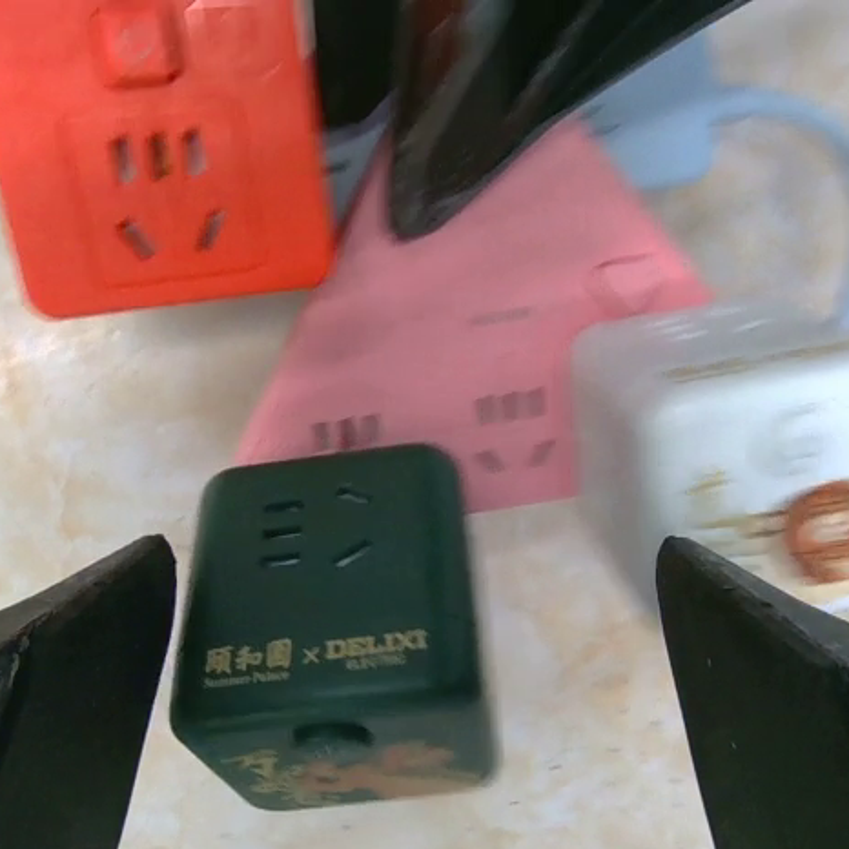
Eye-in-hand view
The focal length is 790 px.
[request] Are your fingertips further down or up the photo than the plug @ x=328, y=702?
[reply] Up.
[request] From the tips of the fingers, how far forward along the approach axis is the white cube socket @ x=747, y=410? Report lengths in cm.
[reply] About 1.6 cm.
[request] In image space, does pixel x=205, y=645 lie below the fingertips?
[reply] Yes.
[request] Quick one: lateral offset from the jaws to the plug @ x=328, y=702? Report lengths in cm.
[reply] 1.5 cm left.
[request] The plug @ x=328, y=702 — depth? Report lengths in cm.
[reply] About 13.6 cm.
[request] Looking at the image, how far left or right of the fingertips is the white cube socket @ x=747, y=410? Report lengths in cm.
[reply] 6.0 cm right.
